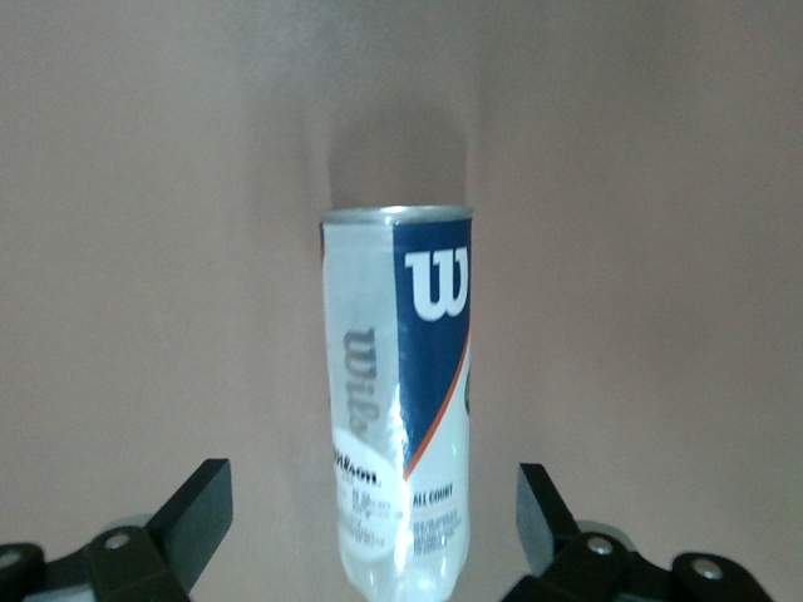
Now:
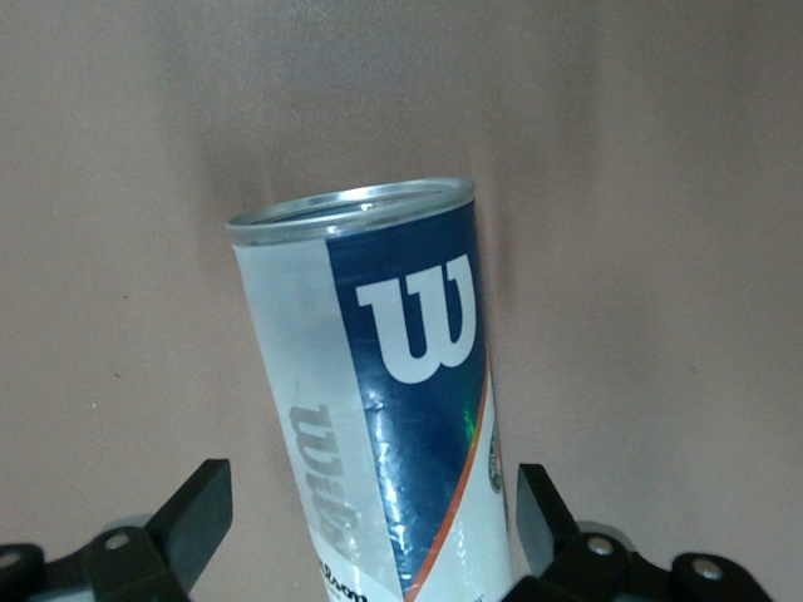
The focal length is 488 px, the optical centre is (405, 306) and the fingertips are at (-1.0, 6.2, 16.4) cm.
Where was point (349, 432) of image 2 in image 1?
[385, 349]
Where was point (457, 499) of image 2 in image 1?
[444, 407]
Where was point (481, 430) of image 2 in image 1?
[462, 364]
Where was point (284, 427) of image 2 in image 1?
[331, 349]
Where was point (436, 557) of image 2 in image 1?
[426, 446]
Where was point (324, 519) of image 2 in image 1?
[353, 416]
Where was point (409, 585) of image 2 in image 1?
[408, 462]
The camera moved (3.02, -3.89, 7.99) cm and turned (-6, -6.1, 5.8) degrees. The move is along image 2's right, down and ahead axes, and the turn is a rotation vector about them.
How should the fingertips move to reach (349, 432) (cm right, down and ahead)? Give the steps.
Same point in image 1: (385, 349)
Lens distortion: small
Corrected for the turn = (385, 349) rotated by (6, 6.1, -5.8) degrees = (439, 297)
Parallax in y = 297 - 432 = -135 px
Pixels from centre = 297 - 306 = -9 px
Depth = (focal length * move down - pixels from centre * move ahead) / parallax = (488 * (-3.89) - (-9) * 7.99) / (-135) = (-1898.32 - (-71.91)) / (-135) = -1826.41 / (-135) = 13.5 cm
Right of the camera = (x - centre x) * depth / focal length = (349 - 405) * 13.5 / 488 = -1.5 cm
Down from the camera = (y - centre y) * depth / focal length = (432 - 306) * 13.5 / 488 = 3.5 cm
Offset = (right, down, depth) - fingertips = (-1.5, 3.5, 13.5) - (-1.0, 6.2, 16.4) = (-0.5, -2.7, -2.9) cm
Between the fingers? no
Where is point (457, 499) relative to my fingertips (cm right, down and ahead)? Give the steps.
Same point in image 1: (444, 407)
Lens distortion: small
Corrected for the turn = (444, 407) rotated by (6, 6.1, -5.8) degrees = (503, 349)
Parallax in y = 349 - 499 = -150 px
Pixels from centre = 349 - 306 = 43 px
Depth = (focal length * move down - pixels from centre * move ahead) / parallax = (488 * (-3.89) - 43 * 7.99) / (-150) = (-1898.32 - 343.57) / (-150) = -2241.89 / (-150) = 14.9 cm
Right of the camera = (x - centre x) * depth / focal length = (457 - 405) * 14.9 / 488 = 1.6 cm
Down from the camera = (y - centre y) * depth / focal length = (499 - 306) * 14.9 / 488 = 5.9 cm
Offset = (right, down, depth) - fingertips = (1.6, 5.9, 14.9) - (-1.0, 6.2, 16.4) = (2.6, -0.3, -1.5) cm
Between the fingers? maybe
